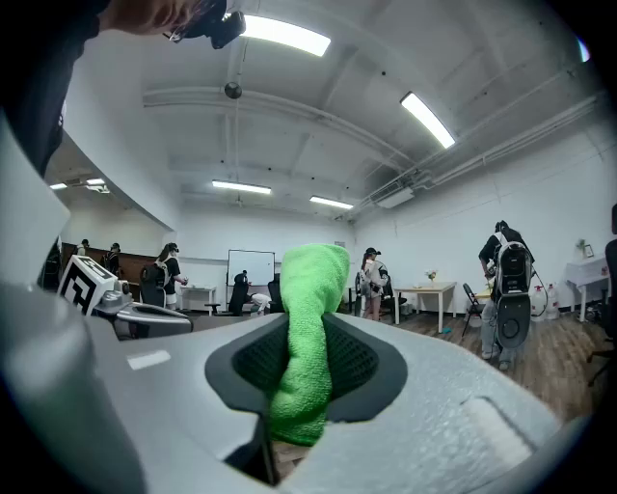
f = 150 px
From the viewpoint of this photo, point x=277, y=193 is three hundred seventy-one centimetres away.
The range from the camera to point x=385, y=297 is two hundred eighty-nine centimetres.
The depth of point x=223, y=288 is three hundred thirty-six centimetres.
